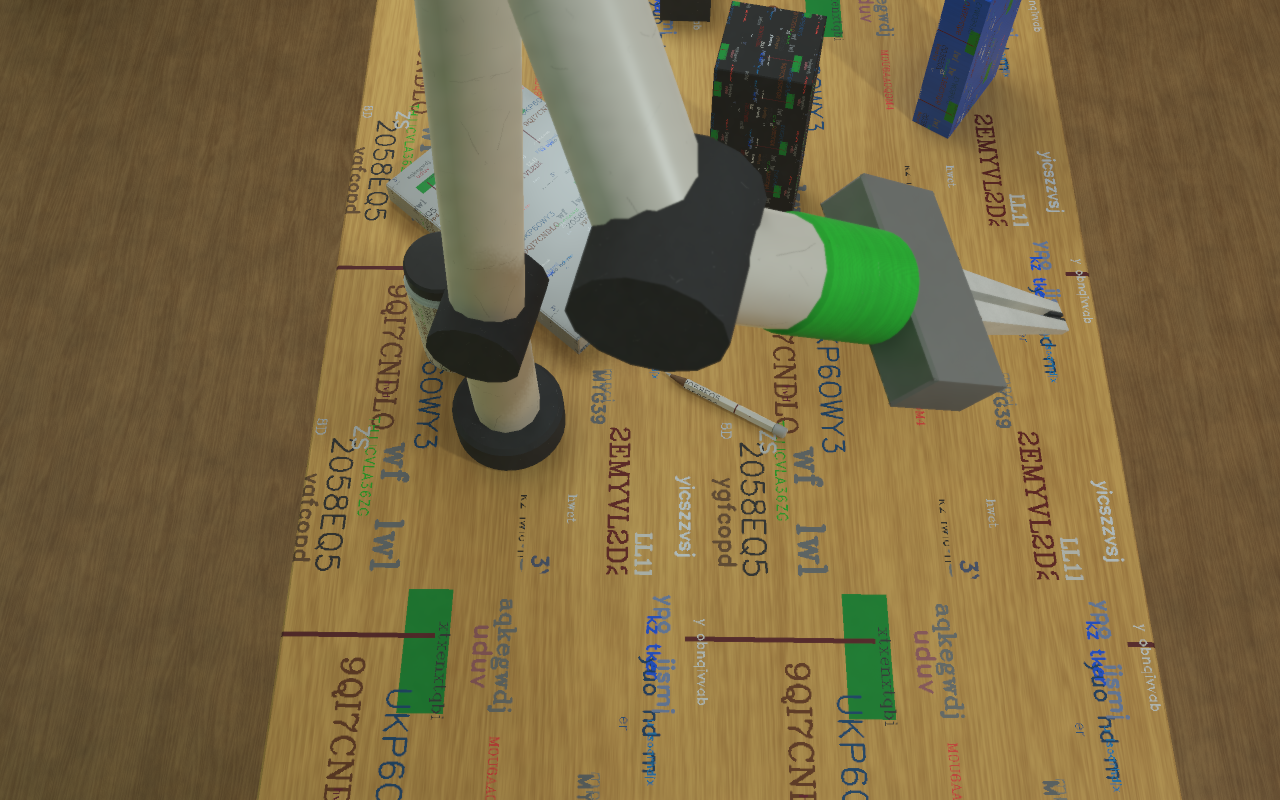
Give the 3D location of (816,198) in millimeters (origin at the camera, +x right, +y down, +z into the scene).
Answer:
(158, -180, 1147)

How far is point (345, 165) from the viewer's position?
2096 mm

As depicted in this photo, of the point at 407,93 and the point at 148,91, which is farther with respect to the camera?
the point at 148,91

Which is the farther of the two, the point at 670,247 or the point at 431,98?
the point at 431,98

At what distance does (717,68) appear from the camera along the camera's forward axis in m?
0.951

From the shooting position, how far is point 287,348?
1.934 meters

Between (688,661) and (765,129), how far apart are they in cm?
41.1

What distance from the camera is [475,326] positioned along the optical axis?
0.850 metres

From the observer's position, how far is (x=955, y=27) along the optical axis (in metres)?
1.070

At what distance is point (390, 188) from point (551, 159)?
14.4cm

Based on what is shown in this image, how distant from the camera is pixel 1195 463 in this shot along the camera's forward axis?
1.835 metres

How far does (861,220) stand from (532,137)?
1.917 feet

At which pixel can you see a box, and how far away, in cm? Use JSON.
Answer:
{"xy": [767, 92], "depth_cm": 96.1}

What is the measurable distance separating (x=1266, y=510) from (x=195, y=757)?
1.488 m

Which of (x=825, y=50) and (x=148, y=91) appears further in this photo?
(x=148, y=91)

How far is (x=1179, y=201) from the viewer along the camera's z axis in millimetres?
2050

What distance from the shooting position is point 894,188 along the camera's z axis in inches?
25.23

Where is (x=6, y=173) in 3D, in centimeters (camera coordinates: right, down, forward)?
(-103.2, -36.9, 209.3)
